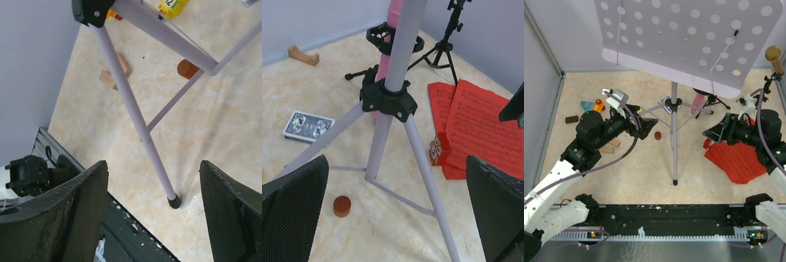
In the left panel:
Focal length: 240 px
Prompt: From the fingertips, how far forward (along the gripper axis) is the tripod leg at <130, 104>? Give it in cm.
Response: 10.9

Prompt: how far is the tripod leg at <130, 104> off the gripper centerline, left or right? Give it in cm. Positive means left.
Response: +2.8

